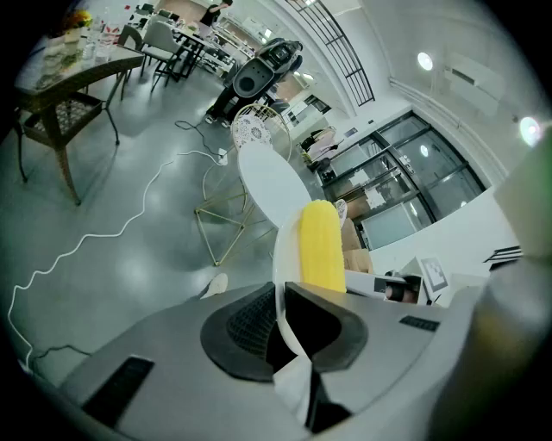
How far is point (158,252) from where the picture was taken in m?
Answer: 0.58 meters
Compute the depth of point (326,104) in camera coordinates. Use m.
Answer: 4.40 meters
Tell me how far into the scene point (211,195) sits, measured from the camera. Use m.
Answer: 1.01 meters
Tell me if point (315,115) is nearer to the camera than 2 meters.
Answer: No
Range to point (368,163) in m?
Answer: 3.54 meters
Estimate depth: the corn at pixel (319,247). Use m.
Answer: 0.14 meters
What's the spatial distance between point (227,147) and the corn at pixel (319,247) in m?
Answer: 1.68 meters
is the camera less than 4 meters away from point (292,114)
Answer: No
